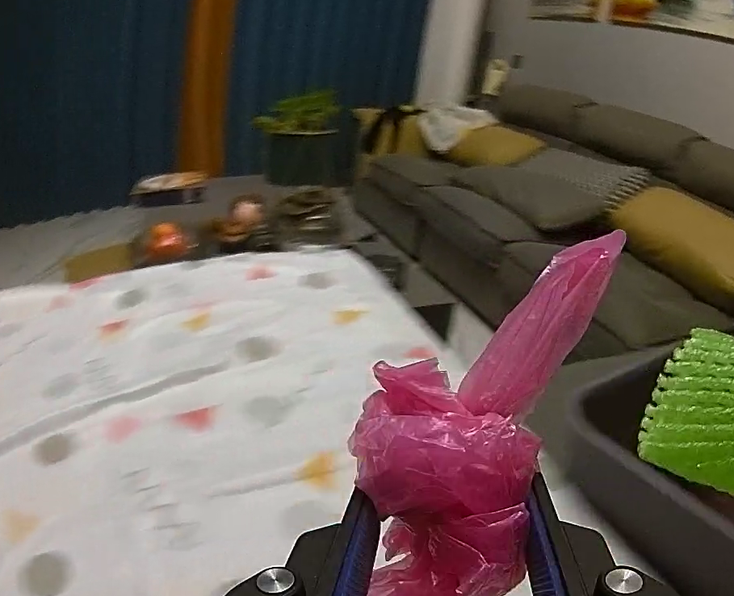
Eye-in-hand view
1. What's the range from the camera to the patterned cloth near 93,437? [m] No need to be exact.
0.3 m or so.
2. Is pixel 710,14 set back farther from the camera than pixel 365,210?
No
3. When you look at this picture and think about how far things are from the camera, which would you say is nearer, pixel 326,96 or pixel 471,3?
Pixel 326,96 sits closer.
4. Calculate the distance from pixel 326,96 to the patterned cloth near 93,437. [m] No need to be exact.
Just about 1.3 m.
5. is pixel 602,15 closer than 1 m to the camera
No
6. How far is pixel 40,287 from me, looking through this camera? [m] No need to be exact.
Its depth is about 0.5 m.
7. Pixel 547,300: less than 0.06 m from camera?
No
